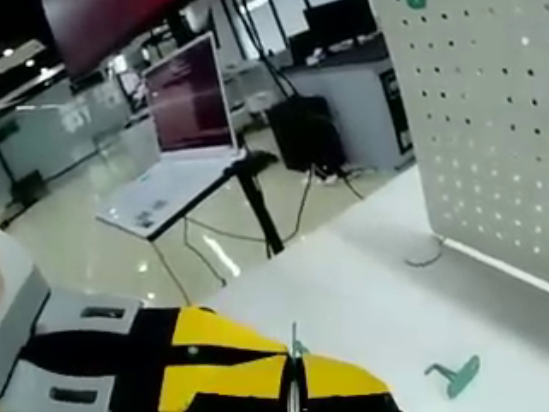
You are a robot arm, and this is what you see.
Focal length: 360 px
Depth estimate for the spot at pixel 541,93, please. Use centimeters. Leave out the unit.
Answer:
21.6
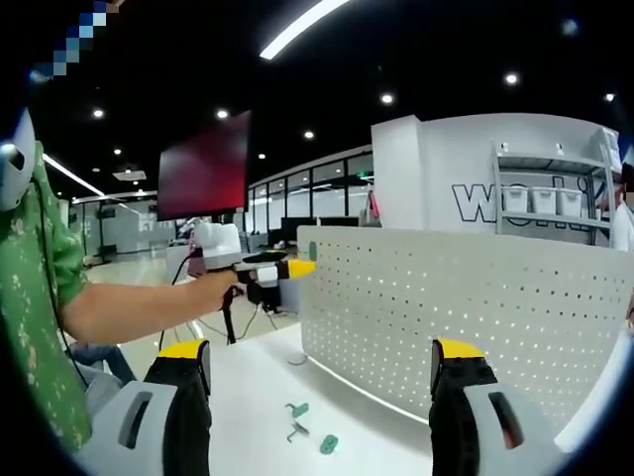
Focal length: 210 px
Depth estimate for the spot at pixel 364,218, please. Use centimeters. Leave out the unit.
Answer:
278.0
